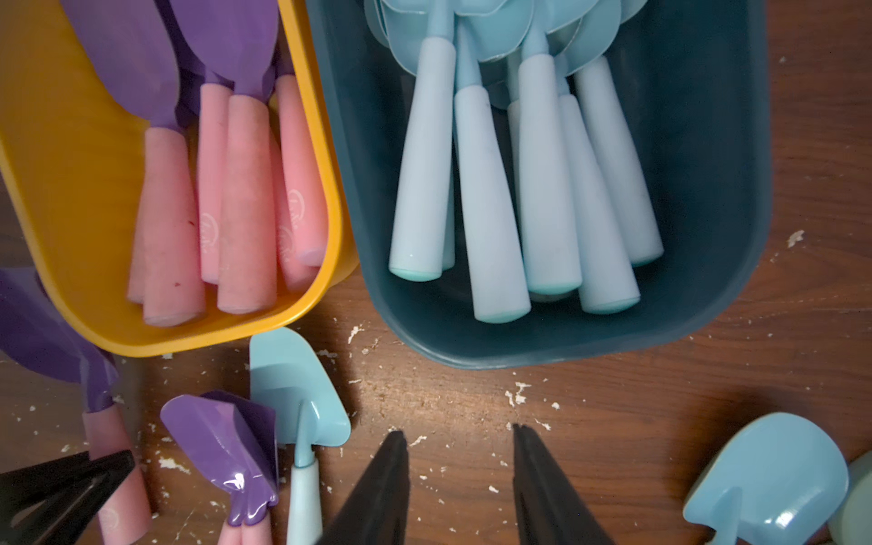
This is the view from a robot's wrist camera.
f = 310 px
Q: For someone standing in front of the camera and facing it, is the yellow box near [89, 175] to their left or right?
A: right
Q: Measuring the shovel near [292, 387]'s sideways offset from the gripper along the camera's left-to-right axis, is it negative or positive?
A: negative
